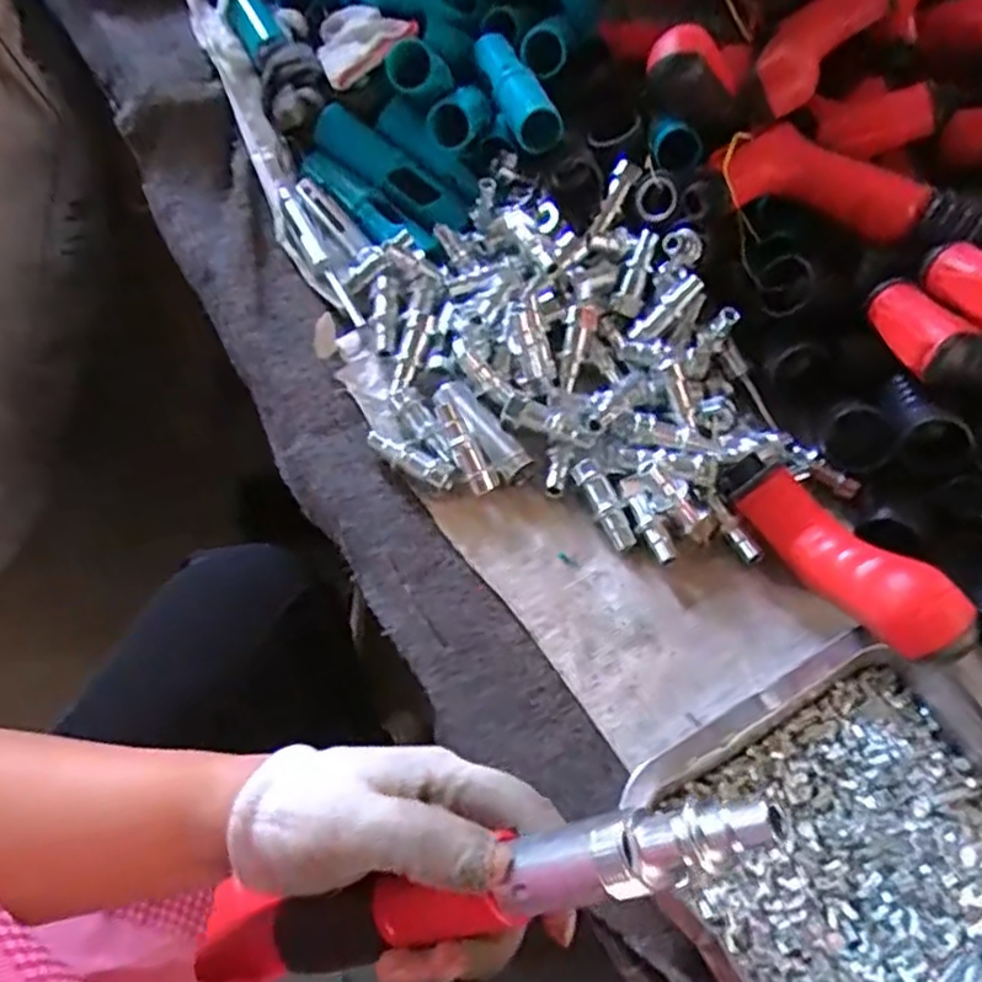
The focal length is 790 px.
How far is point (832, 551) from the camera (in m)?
0.364
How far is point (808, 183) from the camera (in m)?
0.453
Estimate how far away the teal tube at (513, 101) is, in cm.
51.9
